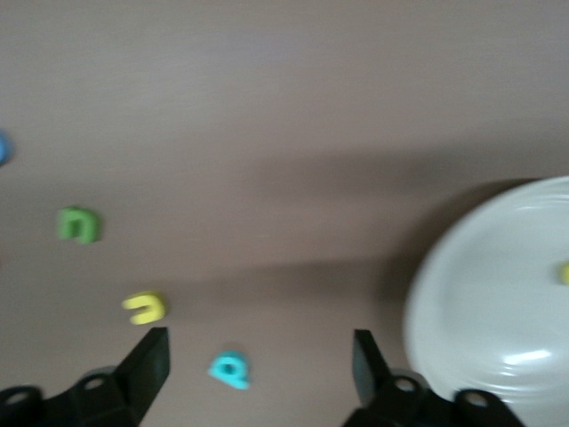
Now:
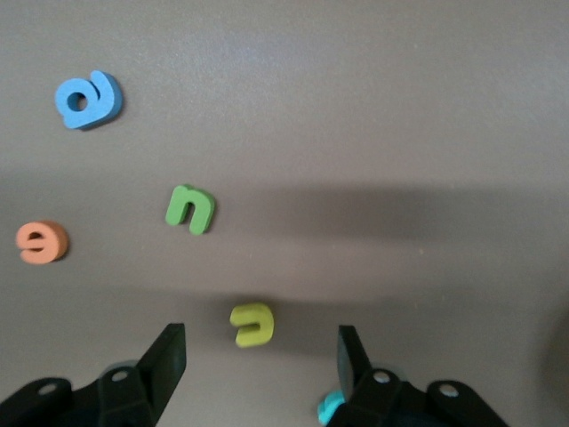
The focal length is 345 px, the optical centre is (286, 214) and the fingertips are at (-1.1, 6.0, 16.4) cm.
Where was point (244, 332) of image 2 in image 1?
[137, 313]
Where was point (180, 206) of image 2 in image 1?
[69, 224]
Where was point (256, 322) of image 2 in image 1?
[146, 305]
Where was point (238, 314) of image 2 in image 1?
[128, 301]
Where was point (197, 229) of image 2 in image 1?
[87, 239]
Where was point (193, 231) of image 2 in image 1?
[83, 241]
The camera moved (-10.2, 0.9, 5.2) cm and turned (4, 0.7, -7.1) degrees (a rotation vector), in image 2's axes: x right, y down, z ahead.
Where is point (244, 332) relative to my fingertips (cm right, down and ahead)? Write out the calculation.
Match in image 1: (137, 313)
Lens distortion: small
With the camera's turn undone = (137, 313) rotated by (-4, -0.7, 7.1) degrees = (116, 320)
Disparity in x = 116 - 244 = -128 px
Pixels from centre = 116 - 286 = -170 px
Depth = (focal length × move right - pixels from centre × move ahead) / disparity = (345 × (-10.2) - (-170) × 5.2) / (-128) = (-3519 - (-884)) / (-128) = -2635 / (-128) = 20.6 cm
Right of the camera = (x - centre x) × depth / focal length = (244 - 286) × 20.6 / 345 = -2.5 cm
Down from the camera = (y - centre y) × depth / focal length = (332 - 214) × 20.6 / 345 = 7.0 cm
From the fingertips = (right, down, depth) - fingertips = (-2.5, 7.0, 20.6) - (-1.1, 6.0, 16.4) = (-1.4, 1.0, 4.2) cm
If I closed now, would that point be between the fingertips? no
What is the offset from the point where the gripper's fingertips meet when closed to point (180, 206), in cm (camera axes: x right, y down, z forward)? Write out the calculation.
Match in image 1: (69, 224)
Lens distortion: small
With the camera's turn undone = (69, 224) rotated by (-4, -0.7, 7.1) degrees = (62, 221)
Disparity in x = 62 - 180 = -118 px
Pixels from centre = 62 - 286 = -224 px
Depth = (focal length × move right - pixels from centre × move ahead) / disparity = (345 × (-10.2) - (-224) × 5.2) / (-118) = (-3519 - (-1164.8)) / (-118) = -2354.2 / (-118) = 20.0 cm
Right of the camera = (x - centre x) × depth / focal length = (180 - 286) × 20.0 / 345 = -6.1 cm
Down from the camera = (y - centre y) × depth / focal length = (206 - 214) × 20.0 / 345 = -0.5 cm
From the fingertips = (right, down, depth) - fingertips = (-6.1, -0.5, 20.0) - (-1.1, 6.0, 16.4) = (-5.0, -6.5, 3.6) cm
If I closed now, would that point be between the fingertips? no
